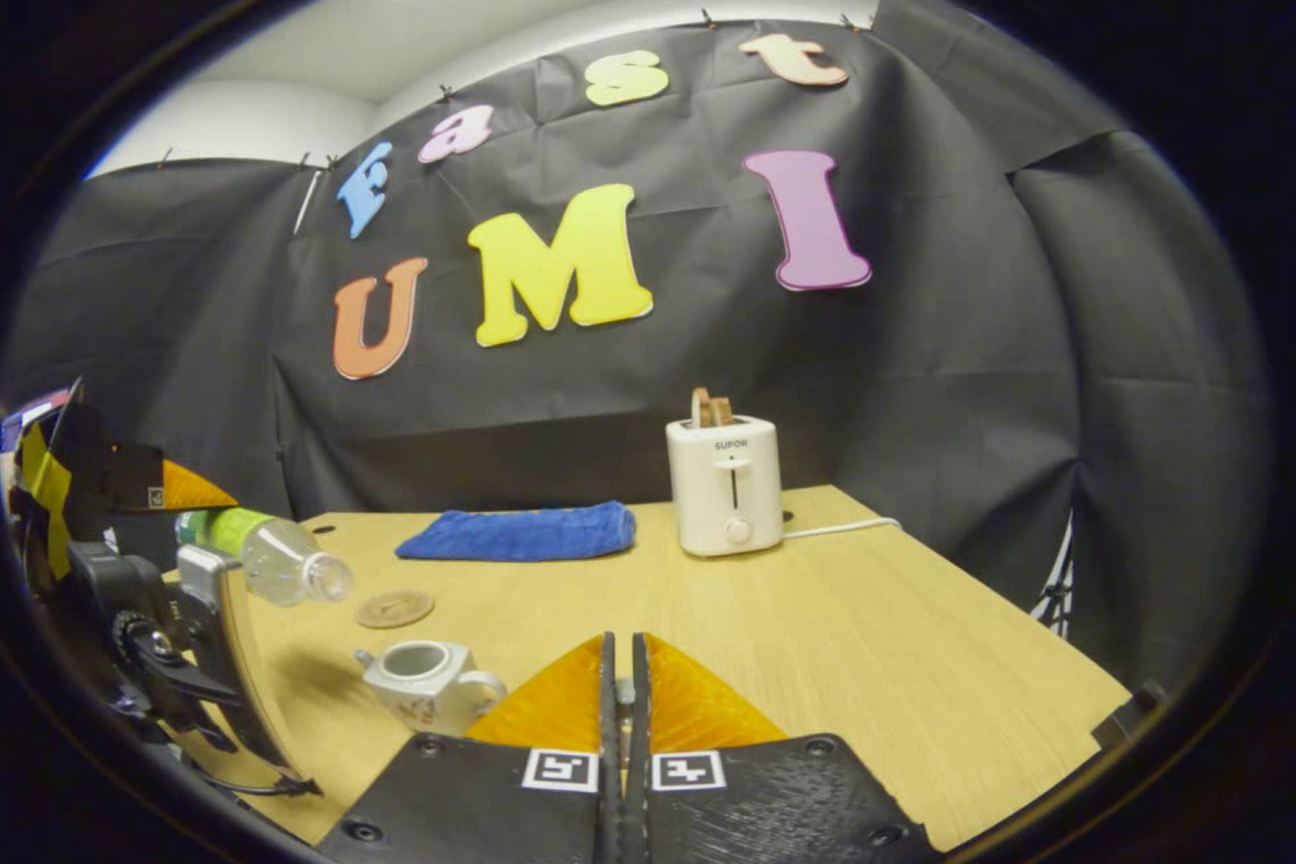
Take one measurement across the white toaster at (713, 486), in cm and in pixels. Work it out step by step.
True size ≈ 12.1 cm
Endpoints: (672, 490), (779, 480)
Apparent size = sqrt((779 - 672)^2 + (490 - 480)^2) = 107 px
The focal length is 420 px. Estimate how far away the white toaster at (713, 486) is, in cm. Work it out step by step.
Depth = focal length * true size / apparent size = 420 * 12.1 / 107 = 47.5 cm
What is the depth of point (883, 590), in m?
0.31
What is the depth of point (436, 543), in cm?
56.5
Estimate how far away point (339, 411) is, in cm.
86.9
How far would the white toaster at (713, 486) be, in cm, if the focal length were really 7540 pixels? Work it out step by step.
Depth = focal length * true size / apparent size = 7540 * 12.1 / 107 = 852.7 cm
